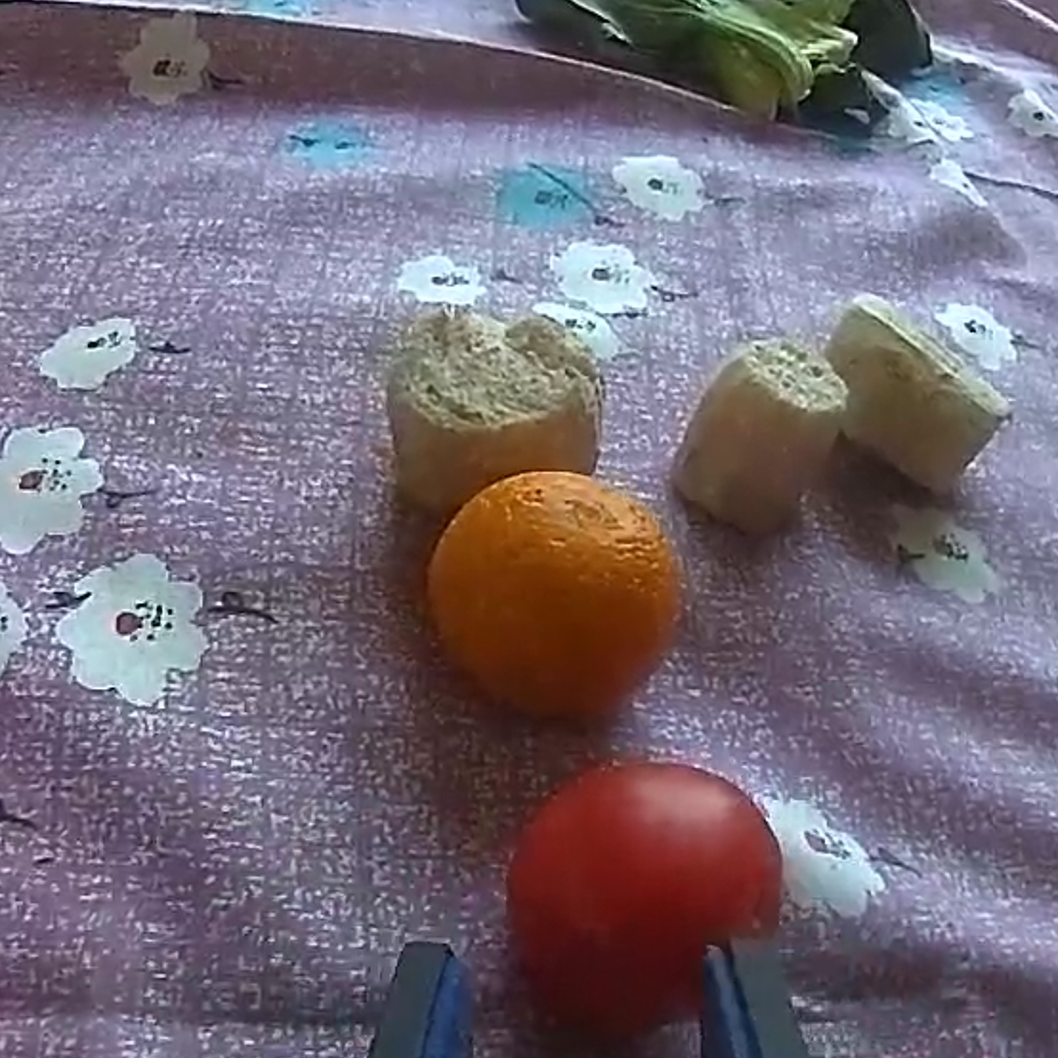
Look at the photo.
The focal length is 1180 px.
After the wrist spins the camera half a turn around its viewing axis, where would the orange at (556,591) be relative to the worktop at (224,174): left or right?
Left.
If a cursor moved straight across the picture from left to right, would it pass the worktop at (224,174) before the orange at (556,591)?
Yes.
Which would a tape measure from the camera show a smaller reading for, the orange at (556,591) or the worktop at (224,174)?
The orange.
